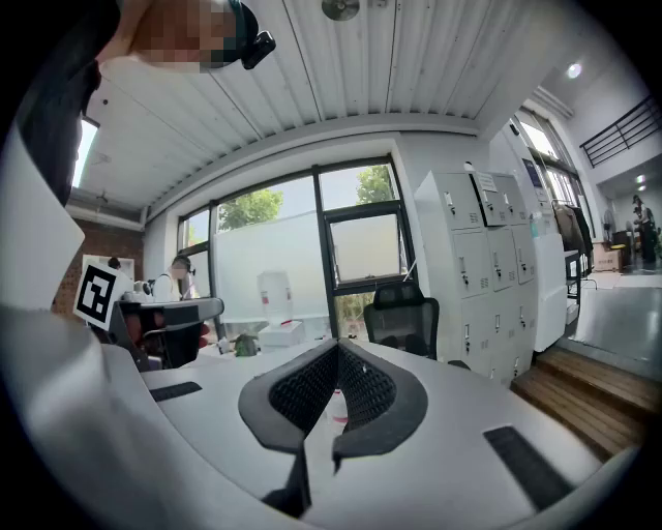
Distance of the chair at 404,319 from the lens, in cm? 97.5 centimetres
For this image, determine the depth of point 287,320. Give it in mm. 1231 millimetres
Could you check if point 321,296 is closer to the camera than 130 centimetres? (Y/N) N
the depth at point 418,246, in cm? 140.4 centimetres
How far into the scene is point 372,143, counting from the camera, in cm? 148.9 centimetres
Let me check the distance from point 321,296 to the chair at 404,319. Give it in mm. 947 millimetres
